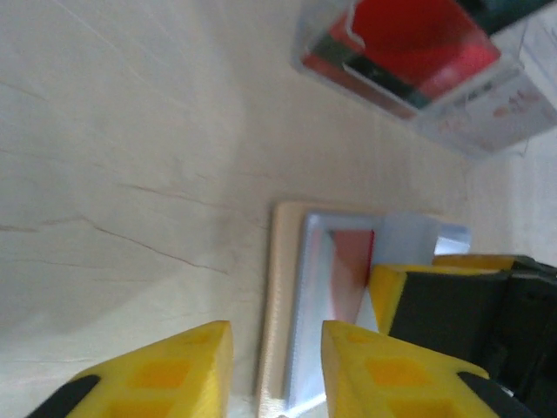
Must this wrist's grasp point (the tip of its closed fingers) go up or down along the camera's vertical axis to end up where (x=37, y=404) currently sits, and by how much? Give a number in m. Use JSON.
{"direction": "down", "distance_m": 0.026}

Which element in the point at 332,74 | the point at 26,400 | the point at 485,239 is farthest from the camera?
the point at 485,239

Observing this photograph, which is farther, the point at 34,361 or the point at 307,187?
the point at 307,187

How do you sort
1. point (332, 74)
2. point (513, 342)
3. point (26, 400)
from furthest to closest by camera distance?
point (332, 74), point (513, 342), point (26, 400)

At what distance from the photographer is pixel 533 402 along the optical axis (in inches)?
4.34

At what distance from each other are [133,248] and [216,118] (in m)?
0.057

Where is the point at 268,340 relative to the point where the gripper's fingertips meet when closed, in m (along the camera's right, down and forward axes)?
(-0.003, 0.025, 0.065)

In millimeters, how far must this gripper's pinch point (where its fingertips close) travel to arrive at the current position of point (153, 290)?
55

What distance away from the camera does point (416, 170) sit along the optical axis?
218 millimetres

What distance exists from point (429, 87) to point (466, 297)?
0.105m

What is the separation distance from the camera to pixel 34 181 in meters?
0.099

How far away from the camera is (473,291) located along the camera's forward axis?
0.426 feet

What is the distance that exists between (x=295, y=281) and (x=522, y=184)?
0.298m

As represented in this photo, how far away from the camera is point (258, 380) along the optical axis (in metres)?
0.158

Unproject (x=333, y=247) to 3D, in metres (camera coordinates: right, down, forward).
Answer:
(0.030, 0.019, 0.173)

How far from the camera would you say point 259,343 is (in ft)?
0.513

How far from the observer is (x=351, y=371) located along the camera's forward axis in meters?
0.064

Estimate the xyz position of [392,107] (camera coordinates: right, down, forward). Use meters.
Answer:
(0.065, -0.056, 0.187)

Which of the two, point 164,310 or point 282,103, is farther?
point 282,103

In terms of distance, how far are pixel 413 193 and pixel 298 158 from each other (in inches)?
3.95

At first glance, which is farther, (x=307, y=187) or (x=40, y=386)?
(x=307, y=187)

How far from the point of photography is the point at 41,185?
10.0 cm

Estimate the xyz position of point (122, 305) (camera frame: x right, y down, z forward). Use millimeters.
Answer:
(-53, 33, 118)

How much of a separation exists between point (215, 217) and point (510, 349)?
0.402ft

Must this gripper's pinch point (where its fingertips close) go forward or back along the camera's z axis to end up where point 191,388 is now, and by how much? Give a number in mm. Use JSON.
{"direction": "back", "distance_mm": 34}

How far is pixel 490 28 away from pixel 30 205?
0.208m

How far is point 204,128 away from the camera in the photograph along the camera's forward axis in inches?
5.09
